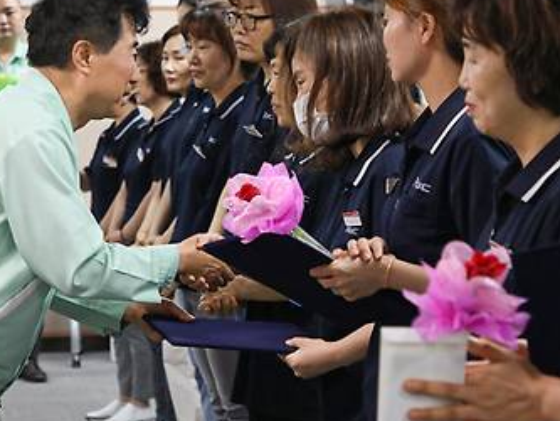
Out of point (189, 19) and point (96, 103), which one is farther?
point (189, 19)

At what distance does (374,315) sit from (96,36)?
835mm

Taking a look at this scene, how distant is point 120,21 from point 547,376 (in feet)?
5.32

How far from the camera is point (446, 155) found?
231 cm

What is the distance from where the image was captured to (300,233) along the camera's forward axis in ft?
7.58

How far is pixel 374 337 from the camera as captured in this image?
188cm

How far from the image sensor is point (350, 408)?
2.51 metres

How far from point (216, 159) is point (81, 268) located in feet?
6.33

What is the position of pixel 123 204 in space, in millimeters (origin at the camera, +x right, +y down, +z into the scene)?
(-699, -26, 5820)

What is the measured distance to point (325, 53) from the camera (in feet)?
9.17

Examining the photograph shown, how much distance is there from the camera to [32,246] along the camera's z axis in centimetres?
240

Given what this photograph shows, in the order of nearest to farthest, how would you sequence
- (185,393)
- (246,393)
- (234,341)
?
(234,341)
(246,393)
(185,393)

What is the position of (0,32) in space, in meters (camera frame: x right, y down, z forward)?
(-1.48, -0.94, 6.88)

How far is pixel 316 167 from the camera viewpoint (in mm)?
2839

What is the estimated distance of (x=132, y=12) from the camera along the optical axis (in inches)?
107

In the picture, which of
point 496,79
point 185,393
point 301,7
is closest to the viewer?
point 496,79

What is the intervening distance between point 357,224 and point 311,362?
31cm

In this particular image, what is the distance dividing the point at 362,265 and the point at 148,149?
134 inches

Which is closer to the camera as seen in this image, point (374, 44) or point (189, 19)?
point (374, 44)

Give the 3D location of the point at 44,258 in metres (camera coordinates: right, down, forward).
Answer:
(-0.43, 0.09, 2.40)

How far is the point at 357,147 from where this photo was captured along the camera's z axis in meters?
2.77

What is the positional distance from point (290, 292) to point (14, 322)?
56cm

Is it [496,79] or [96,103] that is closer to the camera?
[496,79]
